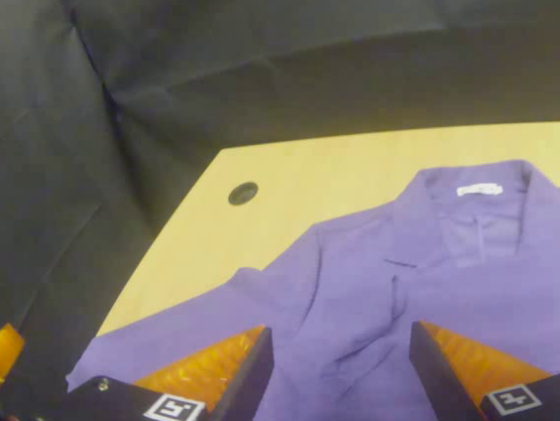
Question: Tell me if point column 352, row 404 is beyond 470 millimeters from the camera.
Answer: No.

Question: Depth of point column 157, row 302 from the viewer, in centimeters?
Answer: 41.9 centimeters.

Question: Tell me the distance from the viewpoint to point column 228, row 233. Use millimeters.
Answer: 473 millimeters.

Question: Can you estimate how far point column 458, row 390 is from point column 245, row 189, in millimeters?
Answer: 498 millimeters.

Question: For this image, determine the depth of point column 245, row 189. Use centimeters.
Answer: 54.9 centimeters.

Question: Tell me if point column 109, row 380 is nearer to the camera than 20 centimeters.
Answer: Yes.

